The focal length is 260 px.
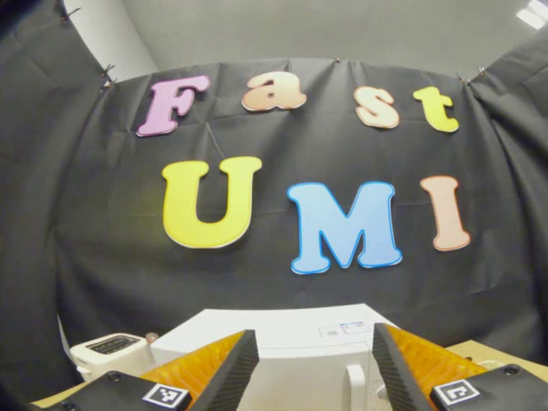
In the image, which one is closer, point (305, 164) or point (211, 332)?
point (211, 332)

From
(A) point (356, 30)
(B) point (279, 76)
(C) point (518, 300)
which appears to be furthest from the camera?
(A) point (356, 30)

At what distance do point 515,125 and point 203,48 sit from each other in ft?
8.616

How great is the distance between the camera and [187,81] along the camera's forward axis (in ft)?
3.387

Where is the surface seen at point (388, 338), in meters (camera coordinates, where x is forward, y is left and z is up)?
(0.112, -0.060, -0.084)

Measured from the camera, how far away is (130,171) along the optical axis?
85.7 cm

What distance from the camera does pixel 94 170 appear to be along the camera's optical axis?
0.866m

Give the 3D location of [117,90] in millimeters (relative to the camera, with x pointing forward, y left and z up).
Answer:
(1039, 858, 687)

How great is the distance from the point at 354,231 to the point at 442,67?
7.632ft

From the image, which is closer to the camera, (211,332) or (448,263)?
(211,332)

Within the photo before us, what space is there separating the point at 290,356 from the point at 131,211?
0.754 meters

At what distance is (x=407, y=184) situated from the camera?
2.649ft

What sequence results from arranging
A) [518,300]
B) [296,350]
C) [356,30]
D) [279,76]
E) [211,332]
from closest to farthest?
[296,350], [211,332], [518,300], [279,76], [356,30]

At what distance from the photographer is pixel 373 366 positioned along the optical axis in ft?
0.946

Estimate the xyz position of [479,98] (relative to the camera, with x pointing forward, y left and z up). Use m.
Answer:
(0.914, -1.062, 0.679)

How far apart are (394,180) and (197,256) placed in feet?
2.352

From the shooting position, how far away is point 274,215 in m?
0.790

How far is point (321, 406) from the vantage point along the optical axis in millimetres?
283

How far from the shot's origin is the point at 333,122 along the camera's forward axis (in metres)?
0.894

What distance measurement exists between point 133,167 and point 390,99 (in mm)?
1085

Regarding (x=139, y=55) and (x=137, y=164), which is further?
(x=139, y=55)

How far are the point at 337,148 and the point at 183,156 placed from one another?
1.821 feet

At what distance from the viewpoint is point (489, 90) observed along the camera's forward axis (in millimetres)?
846
